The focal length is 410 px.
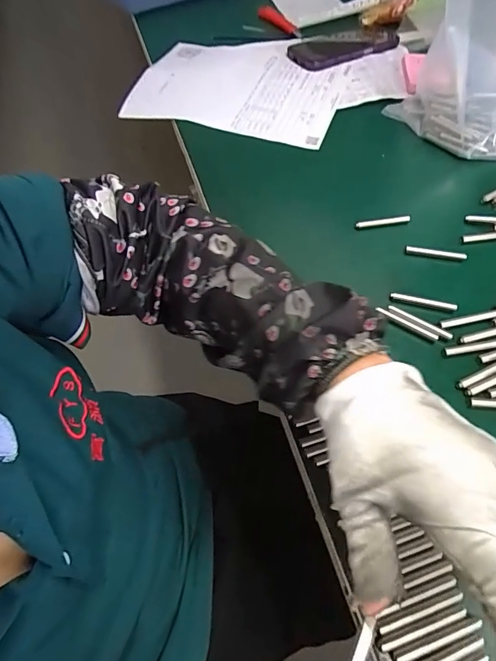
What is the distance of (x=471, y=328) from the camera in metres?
0.365

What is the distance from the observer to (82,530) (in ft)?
0.797

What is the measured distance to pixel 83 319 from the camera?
273 mm

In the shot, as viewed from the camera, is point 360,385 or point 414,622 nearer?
point 360,385

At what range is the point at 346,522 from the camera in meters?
0.186

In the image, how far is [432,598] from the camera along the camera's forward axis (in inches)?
9.98

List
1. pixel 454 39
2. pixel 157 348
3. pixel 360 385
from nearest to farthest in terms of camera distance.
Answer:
pixel 360 385
pixel 454 39
pixel 157 348

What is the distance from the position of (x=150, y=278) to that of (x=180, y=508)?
25.8cm

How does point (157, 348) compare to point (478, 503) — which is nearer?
point (478, 503)

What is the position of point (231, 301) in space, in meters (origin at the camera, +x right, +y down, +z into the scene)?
(-0.010, -0.017, 0.248)

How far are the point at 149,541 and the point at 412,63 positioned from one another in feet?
2.436

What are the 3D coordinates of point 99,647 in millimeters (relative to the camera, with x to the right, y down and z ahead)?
(-96, 206, 264)

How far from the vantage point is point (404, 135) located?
53.3 cm

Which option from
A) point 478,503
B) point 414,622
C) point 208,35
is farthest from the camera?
point 208,35

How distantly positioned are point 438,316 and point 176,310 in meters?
0.245

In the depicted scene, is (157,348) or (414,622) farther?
(157,348)

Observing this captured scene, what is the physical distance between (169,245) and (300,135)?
36.6 centimetres

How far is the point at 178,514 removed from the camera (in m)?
0.405

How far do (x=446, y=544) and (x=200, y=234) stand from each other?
7.99 inches

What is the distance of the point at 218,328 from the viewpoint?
264mm

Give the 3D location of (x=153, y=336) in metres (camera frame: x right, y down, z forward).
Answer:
(-0.274, 0.017, 1.188)

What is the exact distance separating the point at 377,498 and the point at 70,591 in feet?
0.579

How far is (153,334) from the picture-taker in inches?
46.75
